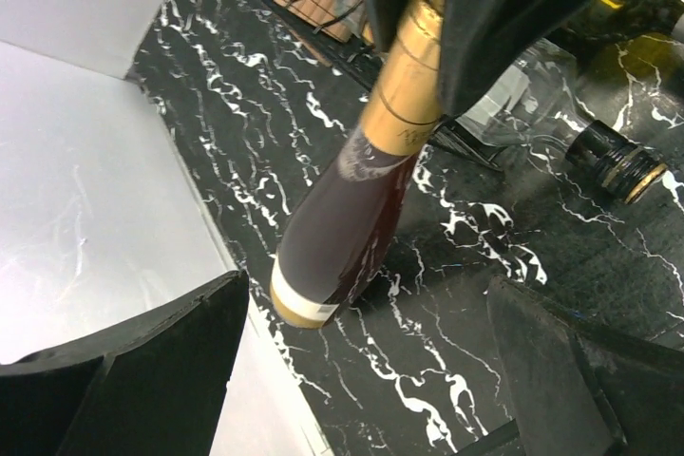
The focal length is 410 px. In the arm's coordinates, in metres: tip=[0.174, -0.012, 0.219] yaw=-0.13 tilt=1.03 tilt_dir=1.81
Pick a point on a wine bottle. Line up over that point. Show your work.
Wine bottle: pixel (526, 113)
Where the gripper would land: (503, 264)
Gap right in the picture ≈ 0.032 m
Gap up in the picture ≈ 0.097 m
Picture right, in the arm's axes = (cos(yaw), sin(yaw)) = (cos(-0.13), sin(-0.13)) = (0.992, -0.130)
Picture up, in the arm's axes = (-sin(yaw), cos(yaw)) = (0.130, 0.992)
Move = gap right × picture right + gap up × picture up = 0.032 × (0.992, -0.130) + 0.097 × (0.130, 0.992) = (0.044, 0.092) m
Target = tip + move = (0.174, -0.012) + (0.044, 0.092) = (0.218, 0.080) m
Distance to move = √(0.044² + 0.092²) = 0.102 m
Lined up before moving (within 0.02 m)? 0.102 ≥ 0.02, so no
